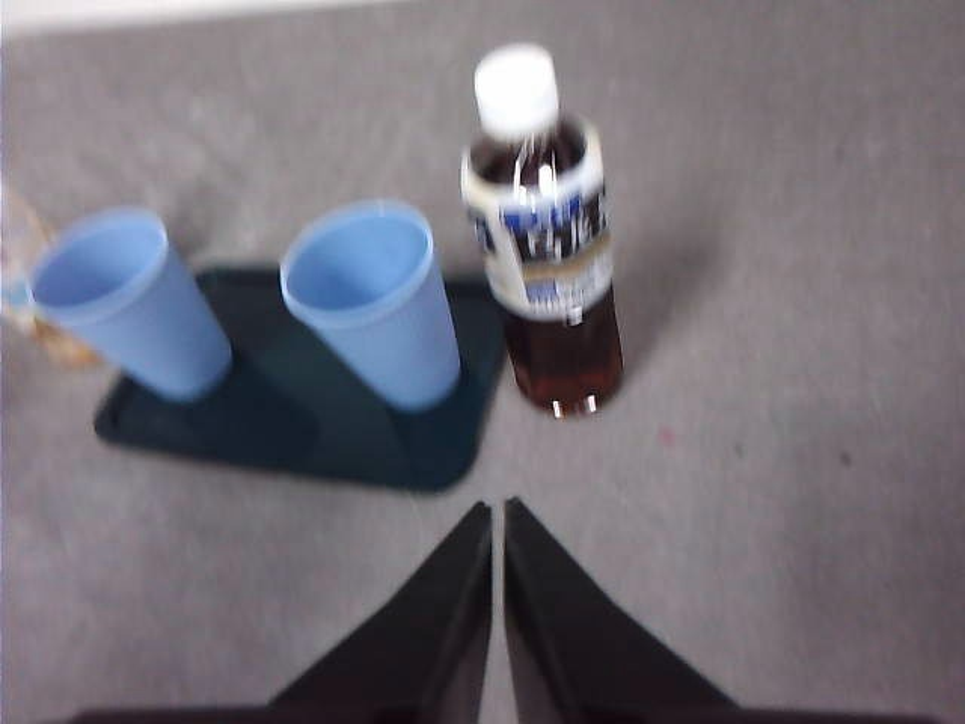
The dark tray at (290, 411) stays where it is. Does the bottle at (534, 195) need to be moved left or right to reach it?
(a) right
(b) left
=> b
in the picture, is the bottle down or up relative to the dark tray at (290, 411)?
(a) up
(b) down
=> a
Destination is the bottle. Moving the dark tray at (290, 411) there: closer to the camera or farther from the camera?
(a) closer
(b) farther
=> a
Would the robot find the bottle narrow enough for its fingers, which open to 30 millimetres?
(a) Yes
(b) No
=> b
